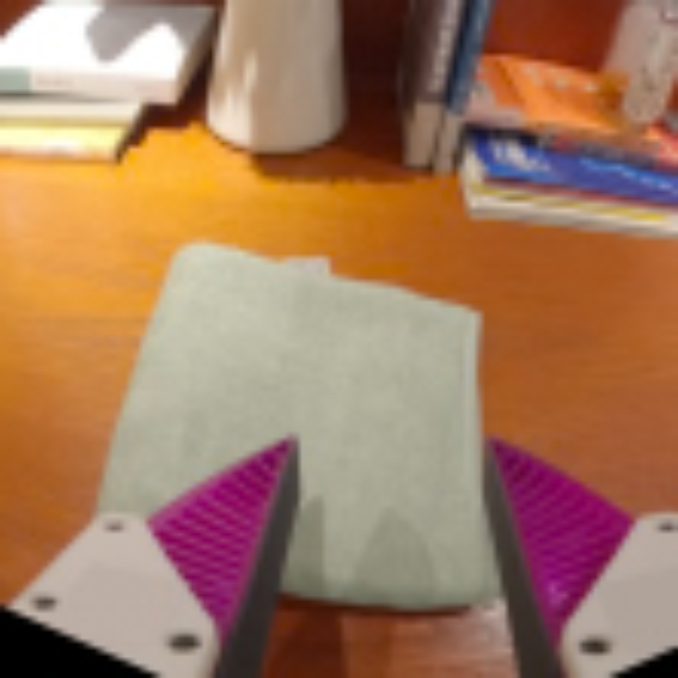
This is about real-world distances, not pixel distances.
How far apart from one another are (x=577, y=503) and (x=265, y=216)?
1.060ft

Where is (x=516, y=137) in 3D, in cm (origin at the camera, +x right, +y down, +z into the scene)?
(16.0, -17.9, 44.0)

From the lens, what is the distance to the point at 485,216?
0.408 metres

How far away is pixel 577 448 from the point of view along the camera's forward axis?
0.288m

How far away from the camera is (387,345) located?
31.1 centimetres

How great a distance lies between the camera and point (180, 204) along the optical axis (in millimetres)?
389

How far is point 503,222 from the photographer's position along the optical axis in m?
0.407

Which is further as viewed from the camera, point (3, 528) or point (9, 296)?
point (9, 296)

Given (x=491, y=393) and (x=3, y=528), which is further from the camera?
(x=491, y=393)

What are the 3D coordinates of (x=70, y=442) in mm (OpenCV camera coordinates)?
(-148, 63, 266)

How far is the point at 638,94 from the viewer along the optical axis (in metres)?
0.385

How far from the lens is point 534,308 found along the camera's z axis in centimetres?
35.3

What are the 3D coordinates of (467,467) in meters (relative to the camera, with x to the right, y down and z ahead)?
(0.065, 0.068, 0.268)

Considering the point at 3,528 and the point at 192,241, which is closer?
the point at 3,528

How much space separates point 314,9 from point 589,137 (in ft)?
0.891

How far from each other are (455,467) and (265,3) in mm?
352

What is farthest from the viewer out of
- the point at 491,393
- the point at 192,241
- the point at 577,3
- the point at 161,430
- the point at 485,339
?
the point at 577,3

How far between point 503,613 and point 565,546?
0.535ft

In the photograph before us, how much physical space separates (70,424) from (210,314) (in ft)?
0.359

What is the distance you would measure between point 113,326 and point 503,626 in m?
0.277

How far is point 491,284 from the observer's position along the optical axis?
1.193ft

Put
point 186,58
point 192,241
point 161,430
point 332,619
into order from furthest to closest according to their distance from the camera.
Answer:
point 186,58
point 192,241
point 161,430
point 332,619

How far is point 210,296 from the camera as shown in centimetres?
32.5
